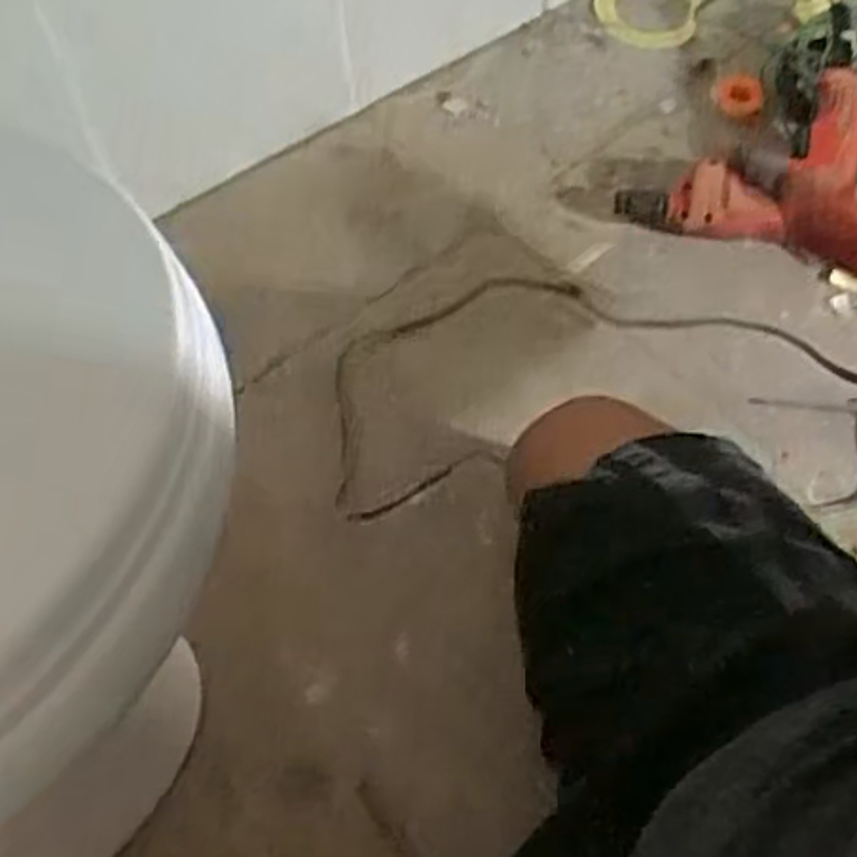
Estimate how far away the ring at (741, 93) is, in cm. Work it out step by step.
Opposite edges: (713, 95), (764, 95)
Actual size: about 5.5 cm
Size in pixels = 764 - 713 = 51 px
Focal length: about 1120 px
Depth = focal length * actual size / size in pixels = 1120 * 5.5 / 51 = 120.8 cm
